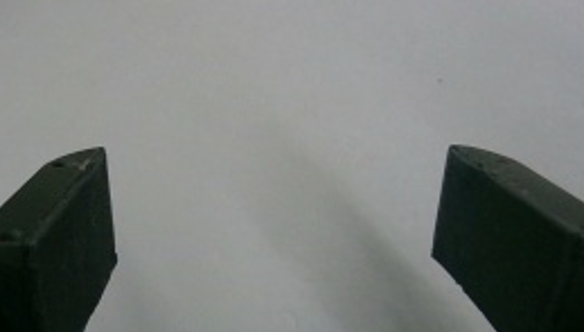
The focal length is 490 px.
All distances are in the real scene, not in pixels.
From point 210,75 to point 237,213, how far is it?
5.8 centimetres

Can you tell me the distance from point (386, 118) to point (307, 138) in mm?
26

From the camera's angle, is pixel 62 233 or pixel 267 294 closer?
pixel 62 233

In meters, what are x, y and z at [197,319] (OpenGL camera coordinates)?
(-0.028, -0.046, -0.142)

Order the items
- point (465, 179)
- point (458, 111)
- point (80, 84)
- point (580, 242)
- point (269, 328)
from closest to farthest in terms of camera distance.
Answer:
point (580, 242)
point (465, 179)
point (269, 328)
point (458, 111)
point (80, 84)

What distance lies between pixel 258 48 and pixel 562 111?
101 mm

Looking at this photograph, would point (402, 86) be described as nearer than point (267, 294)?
No

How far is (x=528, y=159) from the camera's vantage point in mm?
148

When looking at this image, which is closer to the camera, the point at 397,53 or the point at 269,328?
the point at 269,328

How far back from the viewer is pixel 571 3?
16.9 centimetres

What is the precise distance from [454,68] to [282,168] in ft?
0.209

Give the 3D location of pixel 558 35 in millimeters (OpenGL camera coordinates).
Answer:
(83, 41, -164)

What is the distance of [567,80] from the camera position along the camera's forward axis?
0.157 m

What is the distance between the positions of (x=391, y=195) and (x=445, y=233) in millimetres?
47

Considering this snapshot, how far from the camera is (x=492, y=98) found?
158mm

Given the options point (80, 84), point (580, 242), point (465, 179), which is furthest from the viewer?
point (80, 84)

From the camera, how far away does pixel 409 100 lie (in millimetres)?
163

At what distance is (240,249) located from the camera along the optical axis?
0.150 meters

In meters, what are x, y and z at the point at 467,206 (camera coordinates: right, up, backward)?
(0.032, -0.008, -0.095)

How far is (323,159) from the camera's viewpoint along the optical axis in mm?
159

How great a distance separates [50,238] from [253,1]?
5.86 inches

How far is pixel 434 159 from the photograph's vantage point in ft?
0.500

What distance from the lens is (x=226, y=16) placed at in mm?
195
